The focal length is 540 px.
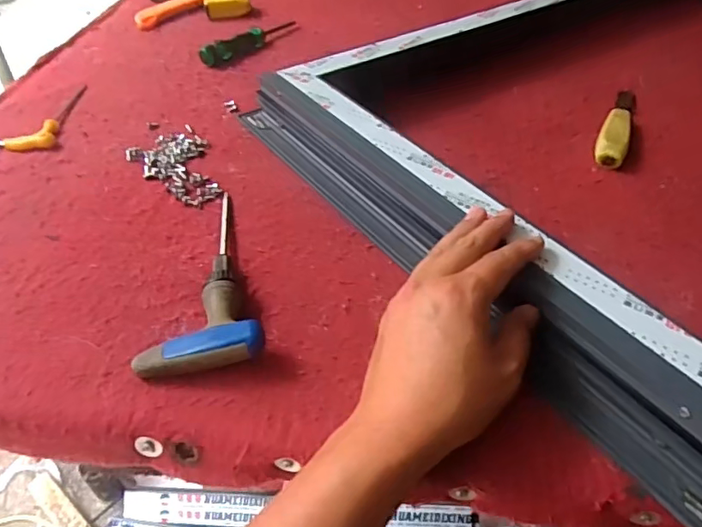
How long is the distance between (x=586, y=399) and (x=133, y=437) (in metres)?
0.307

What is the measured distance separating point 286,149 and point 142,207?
0.532ft

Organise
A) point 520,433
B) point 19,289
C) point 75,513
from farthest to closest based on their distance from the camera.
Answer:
point 75,513 > point 19,289 > point 520,433

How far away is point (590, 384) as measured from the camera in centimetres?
36.7

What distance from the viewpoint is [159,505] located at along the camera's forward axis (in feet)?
3.450

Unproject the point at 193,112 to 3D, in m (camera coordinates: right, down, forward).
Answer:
(-0.190, -0.182, 0.657)

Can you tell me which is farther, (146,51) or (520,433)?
(146,51)

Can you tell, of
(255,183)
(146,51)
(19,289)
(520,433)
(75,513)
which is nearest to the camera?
(520,433)

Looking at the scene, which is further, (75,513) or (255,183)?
(75,513)

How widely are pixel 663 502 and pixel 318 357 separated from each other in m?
0.238

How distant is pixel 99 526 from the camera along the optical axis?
3.536 feet

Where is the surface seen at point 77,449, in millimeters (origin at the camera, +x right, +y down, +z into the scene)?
(-187, 127, 372)

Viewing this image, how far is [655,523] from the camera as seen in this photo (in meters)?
0.342

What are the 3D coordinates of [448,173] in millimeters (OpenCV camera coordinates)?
(84, -77, 467)

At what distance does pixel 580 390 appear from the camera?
0.370 metres

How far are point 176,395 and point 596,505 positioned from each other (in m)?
0.280

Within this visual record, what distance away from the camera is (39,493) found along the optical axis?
110.0 centimetres

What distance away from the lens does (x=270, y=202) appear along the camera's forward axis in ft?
1.750

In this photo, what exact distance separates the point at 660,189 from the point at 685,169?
0.053 metres

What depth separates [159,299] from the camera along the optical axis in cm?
44.0

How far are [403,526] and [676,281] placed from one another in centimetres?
70.3

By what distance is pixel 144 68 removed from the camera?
74.1 cm

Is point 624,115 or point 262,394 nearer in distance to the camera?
point 262,394
